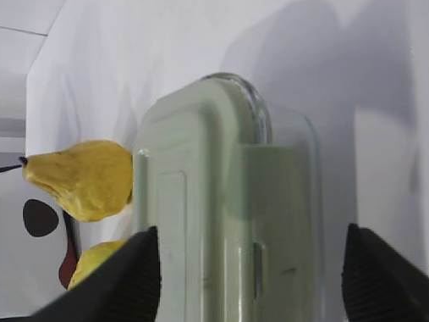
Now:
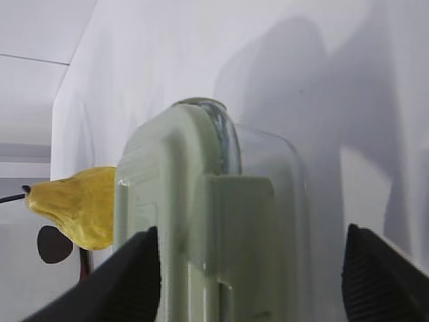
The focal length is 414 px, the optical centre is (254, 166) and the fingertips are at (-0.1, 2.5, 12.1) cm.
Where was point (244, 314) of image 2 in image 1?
[274, 270]
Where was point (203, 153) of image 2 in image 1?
[238, 124]
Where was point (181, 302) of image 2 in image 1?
[217, 260]
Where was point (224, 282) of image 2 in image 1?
[258, 242]
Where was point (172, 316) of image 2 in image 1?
[207, 273]
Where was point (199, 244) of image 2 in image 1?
[235, 208]
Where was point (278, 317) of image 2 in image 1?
[302, 272]
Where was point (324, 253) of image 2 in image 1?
[336, 218]
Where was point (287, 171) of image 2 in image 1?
[302, 142]
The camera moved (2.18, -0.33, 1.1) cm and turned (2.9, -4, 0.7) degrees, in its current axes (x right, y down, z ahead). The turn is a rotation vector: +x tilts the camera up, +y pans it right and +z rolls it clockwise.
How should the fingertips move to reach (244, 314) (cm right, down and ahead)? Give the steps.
In image 1: (274, 270)
Lens distortion: small
With the camera's turn undone = (274, 270) rotated by (-2.9, 4, -0.7) degrees = (305, 293)
Parallax in x = 305 - 244 = 61 px
Pixels from centre = 305 - 254 = 51 px
Depth = (focal length * move right - pixels from centre * move ahead) / parallax = (414 * 2.18 - 51 * 1.1) / 61 = (902.52 - 56.1) / 61 = 846.42 / 61 = 13.9 cm
Right of the camera = (x - centre x) * depth / focal length = (244 - 254) * 13.9 / 414 = -0.3 cm
Down from the camera = (y - centre y) * depth / focal length = (314 - 166) * 13.9 / 414 = 5.0 cm
Offset = (right, down, depth) - fingertips = (-0.3, 5.0, 13.9) - (-0.1, 2.5, 12.1) = (-0.2, 2.5, 1.8) cm
Would closing now pinch that exact spot? no
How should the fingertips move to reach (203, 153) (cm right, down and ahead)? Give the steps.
In image 1: (238, 124)
Lens distortion: small
With the camera's turn undone = (238, 124) rotated by (-2.9, 4, -0.7) degrees = (267, 145)
Parallax in x = 267 - 203 = 64 px
Pixels from centre = 267 - 254 = 13 px
Depth = (focal length * move right - pixels from centre * move ahead) / parallax = (414 * 2.18 - 13 * 1.1) / 64 = (902.52 - 14.3) / 64 = 888.22 / 64 = 13.9 cm
Right of the camera = (x - centre x) * depth / focal length = (203 - 254) * 13.9 / 414 = -1.7 cm
Down from the camera = (y - centre y) * depth / focal length = (153 - 166) * 13.9 / 414 = -0.4 cm
Offset = (right, down, depth) - fingertips = (-1.7, -0.4, 13.9) - (-0.1, 2.5, 12.1) = (-1.6, -2.9, 1.8) cm
Would closing now pinch that exact spot? no
